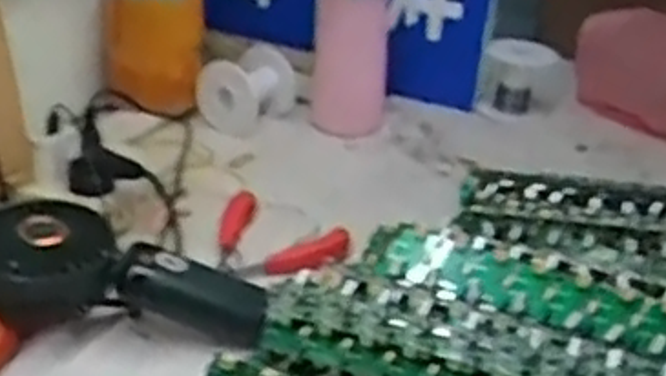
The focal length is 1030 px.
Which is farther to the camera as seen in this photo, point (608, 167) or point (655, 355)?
point (608, 167)

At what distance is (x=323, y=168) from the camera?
90.2 centimetres

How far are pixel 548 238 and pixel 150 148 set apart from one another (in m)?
0.320

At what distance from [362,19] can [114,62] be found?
215mm

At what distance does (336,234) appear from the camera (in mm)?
721

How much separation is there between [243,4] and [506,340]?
59.5cm

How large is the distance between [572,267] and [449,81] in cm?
39.3

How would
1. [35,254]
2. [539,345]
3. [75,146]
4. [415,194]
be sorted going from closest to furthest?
[539,345]
[35,254]
[75,146]
[415,194]

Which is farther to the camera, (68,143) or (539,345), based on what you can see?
(68,143)

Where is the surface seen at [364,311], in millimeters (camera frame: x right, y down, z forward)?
(15, 61, 514)

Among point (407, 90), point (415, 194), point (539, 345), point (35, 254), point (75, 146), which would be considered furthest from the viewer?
point (407, 90)

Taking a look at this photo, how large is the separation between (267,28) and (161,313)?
18.46 inches

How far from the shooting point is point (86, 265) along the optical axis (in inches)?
24.02

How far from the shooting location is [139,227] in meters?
0.738

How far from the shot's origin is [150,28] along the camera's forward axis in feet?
2.817

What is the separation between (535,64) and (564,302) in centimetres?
48.8

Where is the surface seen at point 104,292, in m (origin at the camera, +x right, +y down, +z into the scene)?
(-0.136, 0.063, 0.611)

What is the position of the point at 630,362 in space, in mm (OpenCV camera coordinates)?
(142, 84, 499)

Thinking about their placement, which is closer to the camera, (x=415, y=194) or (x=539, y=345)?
(x=539, y=345)

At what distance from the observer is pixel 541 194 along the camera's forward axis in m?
0.714

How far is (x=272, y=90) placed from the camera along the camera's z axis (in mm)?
944

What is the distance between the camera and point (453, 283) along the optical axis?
54.4 cm

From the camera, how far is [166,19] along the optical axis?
86.4 centimetres
